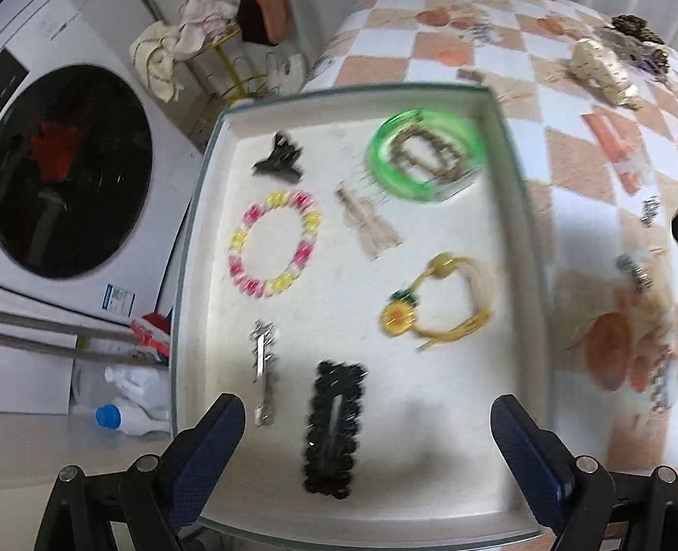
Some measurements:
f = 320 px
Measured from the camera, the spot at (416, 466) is 15.3 cm away.
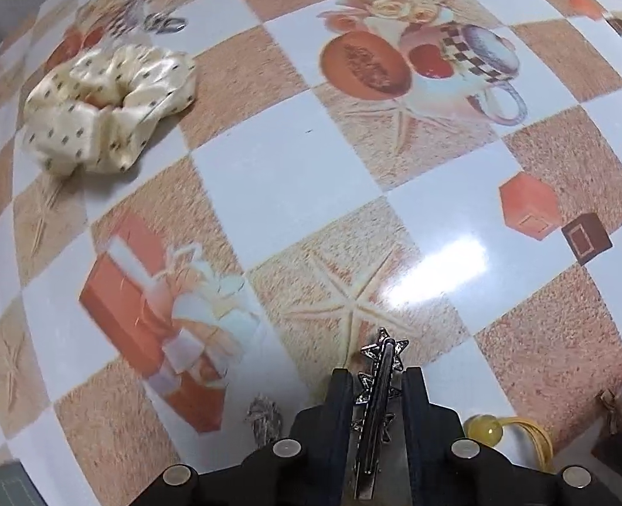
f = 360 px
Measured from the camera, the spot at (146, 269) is 15.1 cm away.
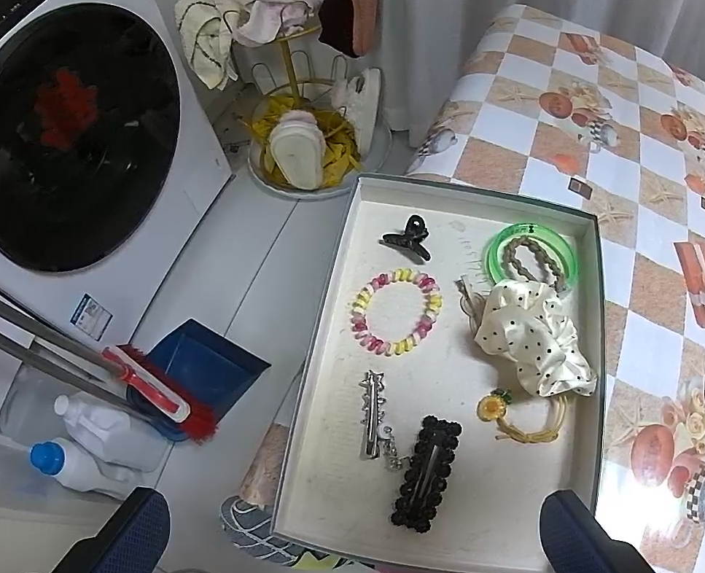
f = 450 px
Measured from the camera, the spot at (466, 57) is 94.9 cm away.
